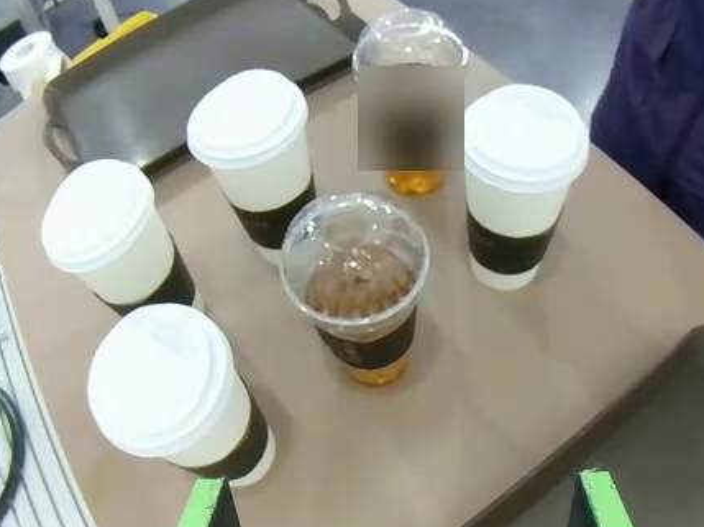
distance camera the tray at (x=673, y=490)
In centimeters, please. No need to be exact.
38

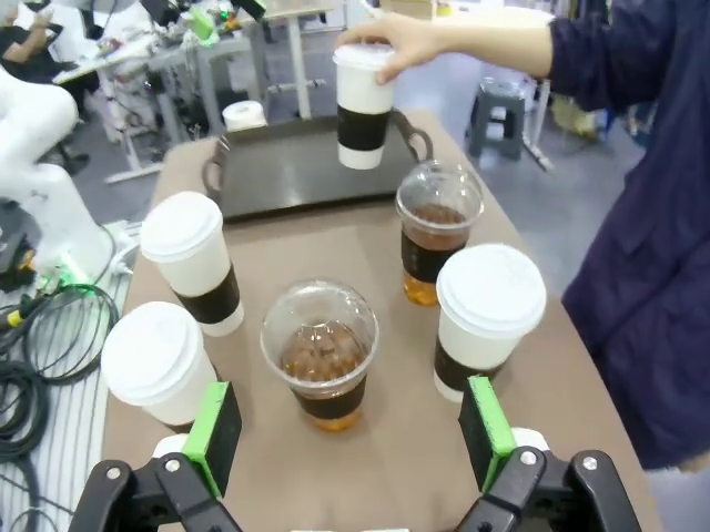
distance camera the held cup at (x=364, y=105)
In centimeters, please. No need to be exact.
48

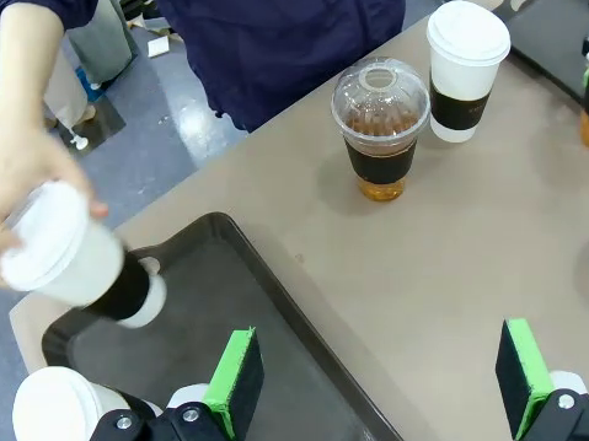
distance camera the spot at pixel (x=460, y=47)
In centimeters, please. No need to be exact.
39

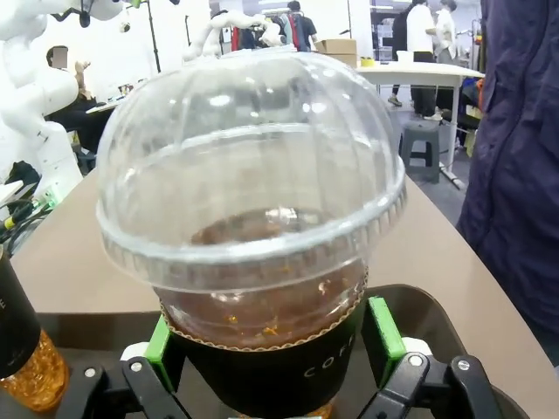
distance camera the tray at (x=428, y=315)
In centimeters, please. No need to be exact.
19

